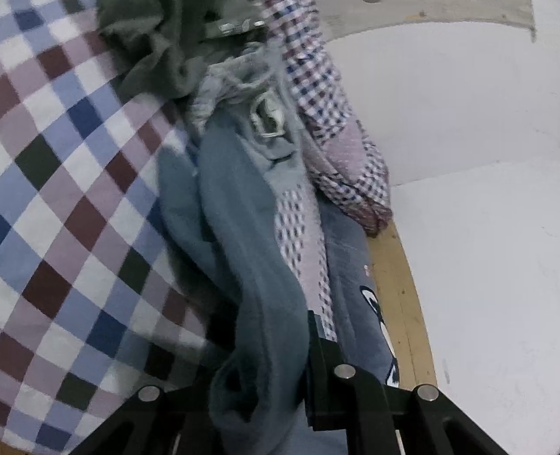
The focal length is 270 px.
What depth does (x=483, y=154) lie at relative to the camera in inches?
60.06

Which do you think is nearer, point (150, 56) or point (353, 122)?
point (150, 56)

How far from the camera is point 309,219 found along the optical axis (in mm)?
932

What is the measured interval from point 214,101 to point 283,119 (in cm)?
23.2

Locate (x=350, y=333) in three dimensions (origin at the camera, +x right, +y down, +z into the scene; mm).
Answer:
(242, 364, 860)

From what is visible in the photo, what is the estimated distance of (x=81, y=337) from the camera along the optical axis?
4.63 inches

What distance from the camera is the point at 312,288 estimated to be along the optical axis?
79.3cm

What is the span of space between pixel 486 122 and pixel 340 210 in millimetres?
1269

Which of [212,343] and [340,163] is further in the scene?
[340,163]

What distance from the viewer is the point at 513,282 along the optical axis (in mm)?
1016

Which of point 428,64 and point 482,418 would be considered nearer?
point 482,418

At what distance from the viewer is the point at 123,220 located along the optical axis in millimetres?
162

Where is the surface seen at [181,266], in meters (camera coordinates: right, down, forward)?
(-0.082, 0.032, 0.213)

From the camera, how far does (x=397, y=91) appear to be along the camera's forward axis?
1.286 metres

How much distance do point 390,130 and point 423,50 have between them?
554mm

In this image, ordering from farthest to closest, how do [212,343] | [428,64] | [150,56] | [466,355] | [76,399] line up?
[428,64]
[466,355]
[212,343]
[150,56]
[76,399]

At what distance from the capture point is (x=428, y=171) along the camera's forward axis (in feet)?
5.531

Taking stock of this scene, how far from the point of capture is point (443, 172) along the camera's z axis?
1.683m

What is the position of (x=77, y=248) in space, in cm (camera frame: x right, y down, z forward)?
(-11.7, 1.0, 12.4)

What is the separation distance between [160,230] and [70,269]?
0.279 feet

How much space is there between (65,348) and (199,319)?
12.6 centimetres

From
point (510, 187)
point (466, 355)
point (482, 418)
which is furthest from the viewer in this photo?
point (510, 187)

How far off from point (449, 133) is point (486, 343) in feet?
4.214
